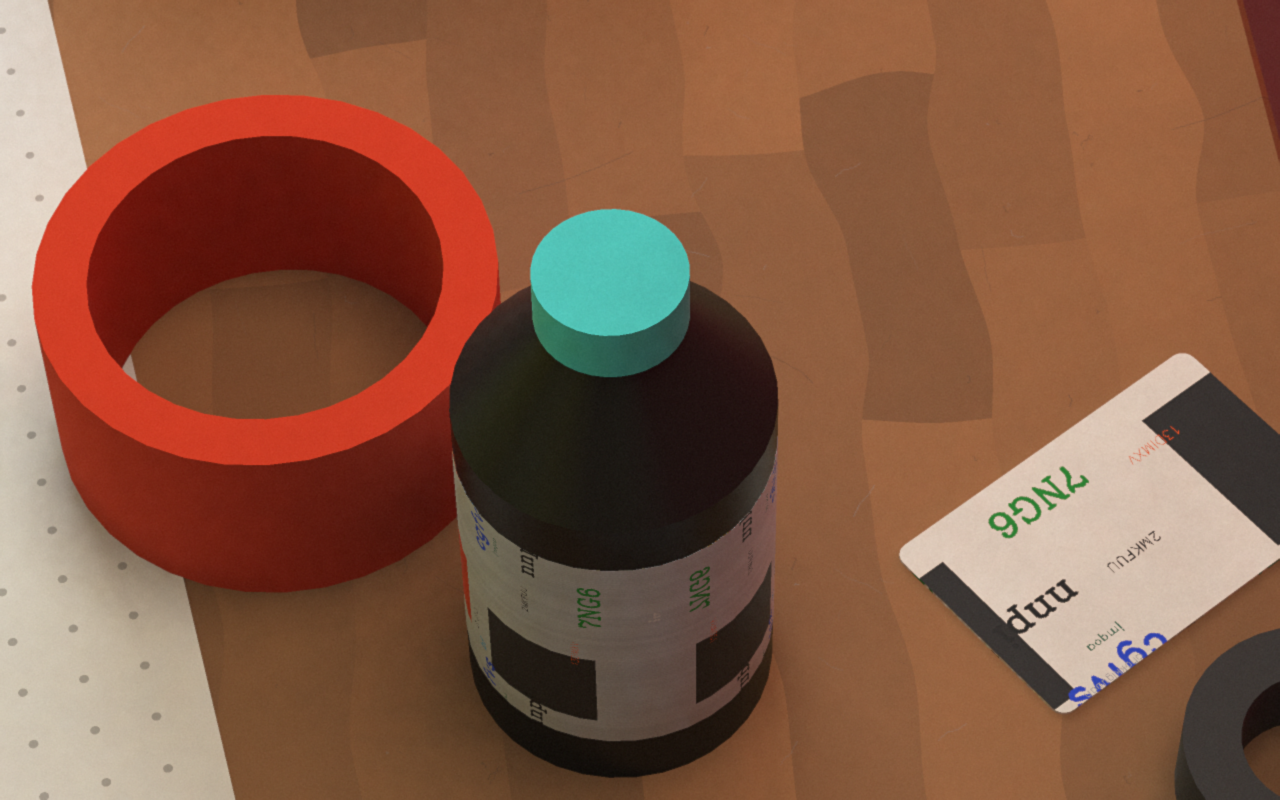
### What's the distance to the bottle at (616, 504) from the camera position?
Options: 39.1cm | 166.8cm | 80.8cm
80.8cm

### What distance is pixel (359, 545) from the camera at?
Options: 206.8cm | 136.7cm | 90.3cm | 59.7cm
90.3cm

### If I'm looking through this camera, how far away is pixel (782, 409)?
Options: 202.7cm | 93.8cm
93.8cm

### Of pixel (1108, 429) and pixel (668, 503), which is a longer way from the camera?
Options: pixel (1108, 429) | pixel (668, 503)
pixel (1108, 429)

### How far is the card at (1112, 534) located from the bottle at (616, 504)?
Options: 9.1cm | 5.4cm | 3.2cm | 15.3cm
15.3cm

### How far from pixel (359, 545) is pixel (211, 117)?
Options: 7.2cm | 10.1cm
10.1cm

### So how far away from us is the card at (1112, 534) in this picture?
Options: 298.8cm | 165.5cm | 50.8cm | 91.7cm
91.7cm

